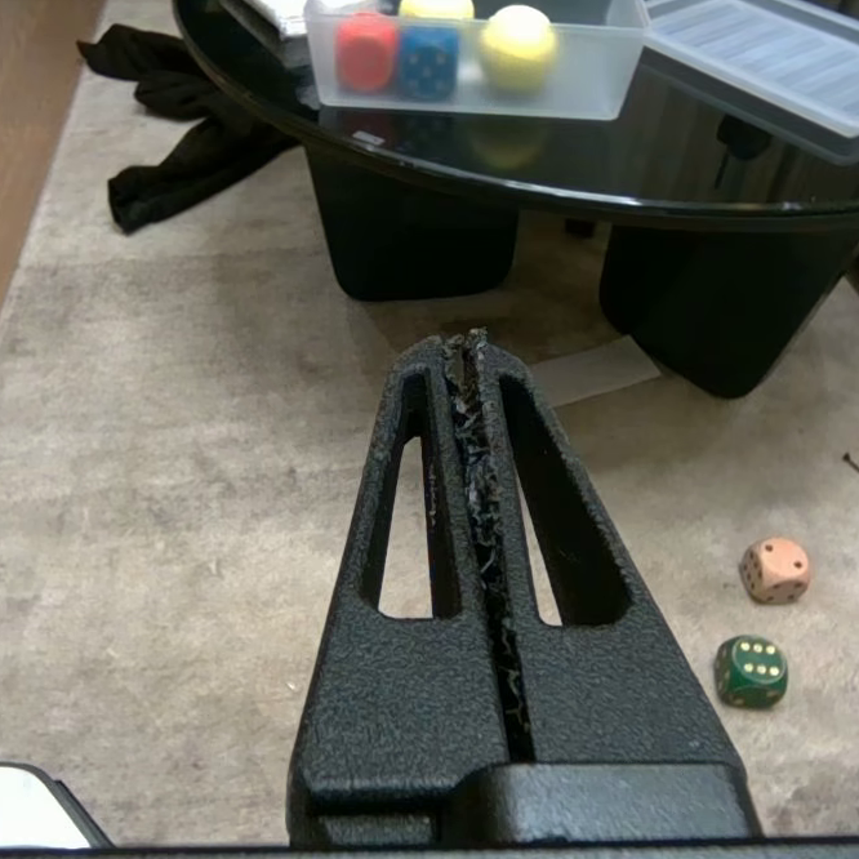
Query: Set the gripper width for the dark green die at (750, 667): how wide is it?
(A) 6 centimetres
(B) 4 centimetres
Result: (A) 6 centimetres
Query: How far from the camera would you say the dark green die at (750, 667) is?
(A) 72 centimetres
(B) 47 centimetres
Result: (A) 72 centimetres
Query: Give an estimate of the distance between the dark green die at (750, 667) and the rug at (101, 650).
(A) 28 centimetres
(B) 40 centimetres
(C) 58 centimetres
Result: (C) 58 centimetres
